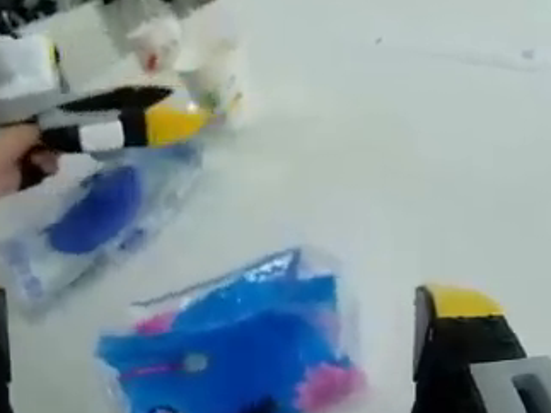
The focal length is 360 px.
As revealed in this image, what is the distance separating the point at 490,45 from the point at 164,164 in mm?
393

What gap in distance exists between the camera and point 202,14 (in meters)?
0.724

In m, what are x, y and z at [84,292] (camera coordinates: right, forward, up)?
(-0.144, 0.251, -0.074)

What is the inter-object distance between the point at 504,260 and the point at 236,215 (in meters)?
0.196

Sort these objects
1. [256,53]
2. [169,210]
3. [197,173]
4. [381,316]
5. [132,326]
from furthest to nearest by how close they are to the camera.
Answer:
1. [256,53]
2. [197,173]
3. [169,210]
4. [132,326]
5. [381,316]

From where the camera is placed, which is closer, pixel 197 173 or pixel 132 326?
pixel 132 326

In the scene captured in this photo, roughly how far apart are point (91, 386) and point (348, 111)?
1.021 feet

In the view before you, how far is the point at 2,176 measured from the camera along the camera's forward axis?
9.08 inches

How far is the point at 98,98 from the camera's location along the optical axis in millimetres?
299

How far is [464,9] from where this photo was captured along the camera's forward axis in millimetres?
427

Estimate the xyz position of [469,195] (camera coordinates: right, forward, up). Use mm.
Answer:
(139, 233, 1)

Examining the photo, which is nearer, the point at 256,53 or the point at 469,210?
the point at 469,210

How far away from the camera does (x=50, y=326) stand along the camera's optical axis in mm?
232

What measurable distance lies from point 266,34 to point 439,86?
0.310m

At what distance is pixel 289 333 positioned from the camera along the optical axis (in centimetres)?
17.8

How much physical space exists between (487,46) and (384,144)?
0.711 feet

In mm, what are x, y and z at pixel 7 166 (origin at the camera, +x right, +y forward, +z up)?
(-210, 229, 23)

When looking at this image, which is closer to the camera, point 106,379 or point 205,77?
point 106,379

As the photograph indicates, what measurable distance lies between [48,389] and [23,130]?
0.198m

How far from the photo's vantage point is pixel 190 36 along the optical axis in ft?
2.049

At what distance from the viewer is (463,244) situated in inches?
8.28

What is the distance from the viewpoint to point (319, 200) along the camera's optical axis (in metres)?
0.269

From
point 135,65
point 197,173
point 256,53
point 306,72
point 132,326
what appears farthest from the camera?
point 135,65
